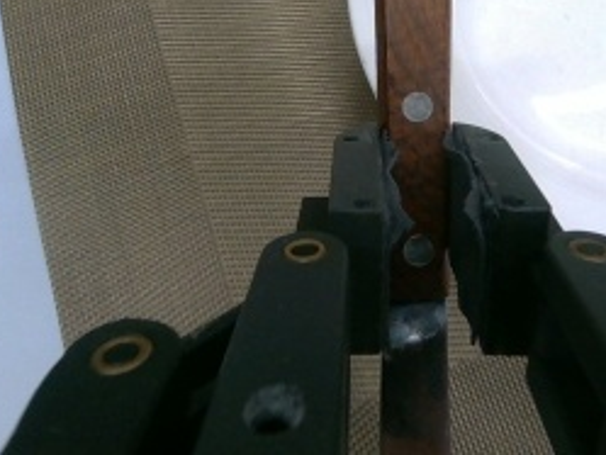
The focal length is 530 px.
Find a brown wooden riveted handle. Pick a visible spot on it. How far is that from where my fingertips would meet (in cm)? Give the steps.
Where the fingertips would meet: pixel (409, 172), depth ≈ 11.2 cm
Brown wooden riveted handle: pixel (414, 8), depth ≈ 9.4 cm
Ahead = object depth - fingertip depth = 9.4 - 11.2 = -1.8 cm
Right of the fingertips ≈ -0.1 cm
Down from the fingertips ≈ -2.9 cm
Straight-line distance = √(ahead² + right² + down²) = √((-1.8)² + (-0.1)² + (-2.9)²) = 3.4 cm
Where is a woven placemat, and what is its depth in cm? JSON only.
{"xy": [193, 91], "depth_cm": 20.6}
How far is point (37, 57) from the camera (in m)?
0.205
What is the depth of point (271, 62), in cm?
21.2
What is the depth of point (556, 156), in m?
0.192
